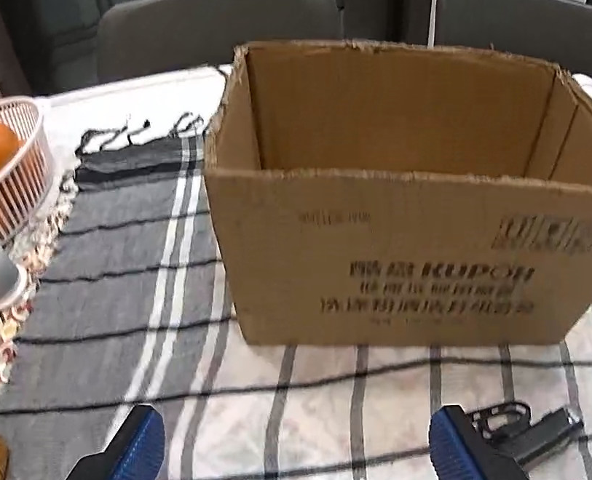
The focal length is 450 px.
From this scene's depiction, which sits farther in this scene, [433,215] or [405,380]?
[405,380]

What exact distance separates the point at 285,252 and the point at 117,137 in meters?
0.372

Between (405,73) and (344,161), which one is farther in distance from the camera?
(344,161)

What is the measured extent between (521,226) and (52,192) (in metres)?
0.450

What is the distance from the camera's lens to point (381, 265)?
0.226 metres

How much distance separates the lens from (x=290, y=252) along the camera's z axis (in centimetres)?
22.3

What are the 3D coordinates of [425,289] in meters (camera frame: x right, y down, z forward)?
(0.071, 0.026, 0.238)

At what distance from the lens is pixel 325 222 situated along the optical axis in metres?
0.205

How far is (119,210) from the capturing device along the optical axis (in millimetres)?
406

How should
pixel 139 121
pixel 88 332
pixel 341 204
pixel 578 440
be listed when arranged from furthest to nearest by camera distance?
pixel 139 121
pixel 88 332
pixel 578 440
pixel 341 204

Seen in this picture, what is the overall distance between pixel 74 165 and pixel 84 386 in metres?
0.292

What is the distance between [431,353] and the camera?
0.943 ft

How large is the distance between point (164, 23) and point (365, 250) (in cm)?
55.4

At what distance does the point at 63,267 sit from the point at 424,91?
1.076 feet

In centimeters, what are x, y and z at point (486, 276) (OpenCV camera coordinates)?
(10.3, 1.8, 22.6)

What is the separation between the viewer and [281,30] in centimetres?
60.2

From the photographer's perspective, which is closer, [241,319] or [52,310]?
[241,319]

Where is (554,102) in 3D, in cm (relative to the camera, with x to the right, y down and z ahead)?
(19.0, -10.8, 28.3)

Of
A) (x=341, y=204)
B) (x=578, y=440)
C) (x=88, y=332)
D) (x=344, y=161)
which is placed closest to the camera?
(x=341, y=204)

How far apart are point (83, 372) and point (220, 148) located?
0.641 feet

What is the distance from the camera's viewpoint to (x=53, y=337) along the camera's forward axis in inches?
12.21

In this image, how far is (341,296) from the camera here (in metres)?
0.248

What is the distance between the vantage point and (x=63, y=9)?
4.303ft
